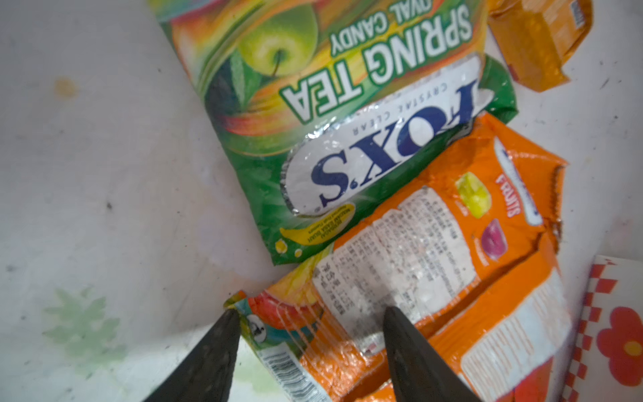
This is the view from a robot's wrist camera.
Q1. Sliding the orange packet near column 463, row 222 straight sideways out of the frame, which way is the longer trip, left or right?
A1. left

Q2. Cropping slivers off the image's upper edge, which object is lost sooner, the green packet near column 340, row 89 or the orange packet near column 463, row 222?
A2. the green packet

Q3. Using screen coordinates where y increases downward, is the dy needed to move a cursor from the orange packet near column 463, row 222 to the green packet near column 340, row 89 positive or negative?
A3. negative

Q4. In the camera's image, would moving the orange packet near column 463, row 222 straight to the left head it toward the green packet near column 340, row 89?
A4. yes

